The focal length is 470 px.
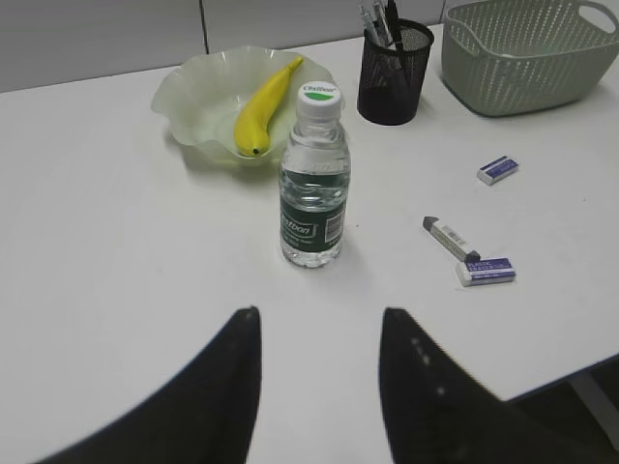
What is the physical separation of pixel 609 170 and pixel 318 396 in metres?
0.429

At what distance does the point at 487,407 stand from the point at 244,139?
1.406ft

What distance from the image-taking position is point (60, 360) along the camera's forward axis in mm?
369

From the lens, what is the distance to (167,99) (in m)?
0.542

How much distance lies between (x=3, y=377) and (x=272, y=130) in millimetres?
360

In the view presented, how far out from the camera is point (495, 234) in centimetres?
47.4

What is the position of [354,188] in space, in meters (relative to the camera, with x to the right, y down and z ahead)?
(0.048, -0.027, 0.514)

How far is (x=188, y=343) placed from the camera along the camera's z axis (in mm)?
382

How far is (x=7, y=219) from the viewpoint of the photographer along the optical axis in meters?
0.466

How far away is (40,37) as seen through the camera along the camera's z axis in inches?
23.21

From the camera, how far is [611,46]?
0.581 meters

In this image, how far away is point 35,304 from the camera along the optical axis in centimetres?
40.3

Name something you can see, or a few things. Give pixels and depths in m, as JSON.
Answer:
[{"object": "bottle", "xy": [311, 185], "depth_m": 0.365}]

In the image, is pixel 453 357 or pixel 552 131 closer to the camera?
pixel 453 357

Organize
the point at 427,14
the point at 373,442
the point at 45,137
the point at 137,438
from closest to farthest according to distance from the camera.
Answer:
the point at 137,438
the point at 373,442
the point at 45,137
the point at 427,14

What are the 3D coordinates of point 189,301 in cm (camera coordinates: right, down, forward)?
(-10.4, 7.5, 40.9)

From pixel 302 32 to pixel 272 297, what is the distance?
18.41 inches

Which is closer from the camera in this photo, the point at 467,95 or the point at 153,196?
the point at 153,196
